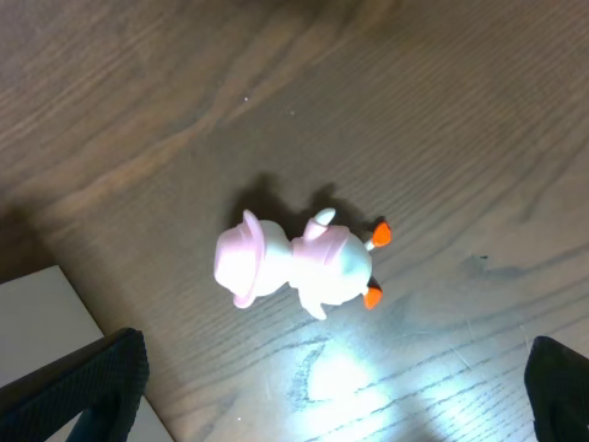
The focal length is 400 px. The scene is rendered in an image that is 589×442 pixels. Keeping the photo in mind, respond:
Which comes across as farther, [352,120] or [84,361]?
[352,120]

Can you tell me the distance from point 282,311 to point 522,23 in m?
0.272

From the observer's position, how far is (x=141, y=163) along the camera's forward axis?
1.022 feet

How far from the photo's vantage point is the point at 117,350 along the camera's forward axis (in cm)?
9.1

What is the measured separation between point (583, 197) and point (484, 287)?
0.098 meters

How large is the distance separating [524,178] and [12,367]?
35.7 cm

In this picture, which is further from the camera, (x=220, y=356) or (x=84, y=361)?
(x=220, y=356)

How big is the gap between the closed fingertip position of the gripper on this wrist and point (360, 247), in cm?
17.6

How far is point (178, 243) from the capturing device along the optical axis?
1.037 ft

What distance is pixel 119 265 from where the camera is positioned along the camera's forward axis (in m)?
0.325

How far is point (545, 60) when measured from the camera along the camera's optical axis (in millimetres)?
264

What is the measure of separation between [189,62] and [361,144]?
139mm

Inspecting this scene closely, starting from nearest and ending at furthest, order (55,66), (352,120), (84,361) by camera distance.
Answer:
1. (84,361)
2. (352,120)
3. (55,66)

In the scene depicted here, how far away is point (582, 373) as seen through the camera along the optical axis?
0.069m

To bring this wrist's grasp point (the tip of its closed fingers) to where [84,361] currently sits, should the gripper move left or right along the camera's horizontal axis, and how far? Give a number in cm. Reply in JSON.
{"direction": "left", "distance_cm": 5.0}

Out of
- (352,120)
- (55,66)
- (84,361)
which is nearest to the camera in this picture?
(84,361)

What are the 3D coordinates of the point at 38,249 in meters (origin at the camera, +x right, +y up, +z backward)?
(-0.200, -0.023, -0.331)

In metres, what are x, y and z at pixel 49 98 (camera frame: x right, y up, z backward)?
(-0.183, 0.092, -0.314)

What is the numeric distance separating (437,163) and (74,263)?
29.1 cm

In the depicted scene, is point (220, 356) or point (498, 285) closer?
point (498, 285)

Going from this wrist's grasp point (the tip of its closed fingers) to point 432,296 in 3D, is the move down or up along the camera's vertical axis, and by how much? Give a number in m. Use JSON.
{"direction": "down", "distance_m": 0.023}

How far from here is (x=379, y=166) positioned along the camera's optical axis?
0.289m

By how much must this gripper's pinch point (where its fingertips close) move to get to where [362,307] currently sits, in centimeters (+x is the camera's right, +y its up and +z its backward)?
(4.5, -3.2, -20.9)

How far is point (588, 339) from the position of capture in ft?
0.931

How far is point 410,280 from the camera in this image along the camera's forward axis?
0.296 meters

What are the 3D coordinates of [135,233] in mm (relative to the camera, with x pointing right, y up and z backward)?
(-122, -10, -319)

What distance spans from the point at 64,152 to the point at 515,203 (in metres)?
0.342
